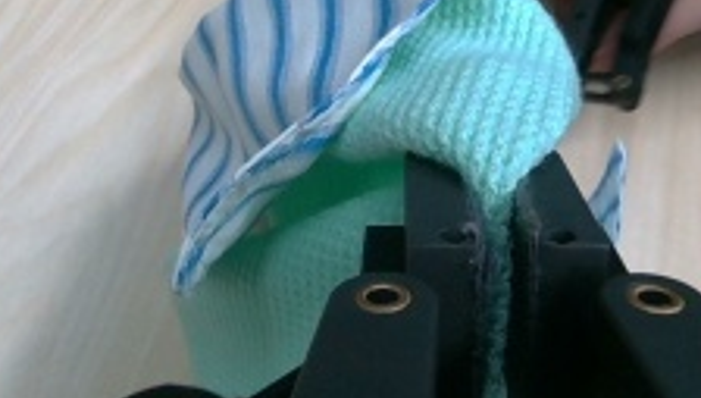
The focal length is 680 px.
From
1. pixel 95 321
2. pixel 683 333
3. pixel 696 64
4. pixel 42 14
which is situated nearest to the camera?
pixel 683 333

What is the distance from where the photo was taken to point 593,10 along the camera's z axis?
0.231 m

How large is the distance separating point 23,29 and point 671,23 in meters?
0.242

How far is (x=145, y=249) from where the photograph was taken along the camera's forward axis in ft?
0.742

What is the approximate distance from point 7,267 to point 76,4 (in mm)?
106

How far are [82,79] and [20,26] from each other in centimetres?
3.2

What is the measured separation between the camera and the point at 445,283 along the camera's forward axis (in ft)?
0.247

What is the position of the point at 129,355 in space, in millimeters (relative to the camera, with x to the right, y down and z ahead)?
(-64, 46, 211)

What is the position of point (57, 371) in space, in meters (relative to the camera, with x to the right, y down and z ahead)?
(-0.082, 0.048, 0.205)

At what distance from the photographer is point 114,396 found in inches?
8.08

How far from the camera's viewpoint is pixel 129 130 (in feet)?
0.801

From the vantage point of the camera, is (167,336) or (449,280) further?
(167,336)

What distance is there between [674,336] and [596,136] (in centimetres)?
24.2

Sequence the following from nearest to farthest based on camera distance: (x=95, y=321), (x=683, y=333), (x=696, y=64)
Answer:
(x=683, y=333) → (x=95, y=321) → (x=696, y=64)

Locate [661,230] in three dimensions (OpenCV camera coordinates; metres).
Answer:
(0.130, 0.013, 0.274)

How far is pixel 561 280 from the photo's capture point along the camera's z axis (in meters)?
0.073

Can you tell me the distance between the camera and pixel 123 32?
0.860ft

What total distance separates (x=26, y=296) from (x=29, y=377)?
0.024m

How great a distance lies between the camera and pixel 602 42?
0.238m

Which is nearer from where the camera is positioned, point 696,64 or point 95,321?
point 95,321

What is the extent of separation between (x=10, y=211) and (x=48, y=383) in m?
0.056

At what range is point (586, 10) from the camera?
23.3cm
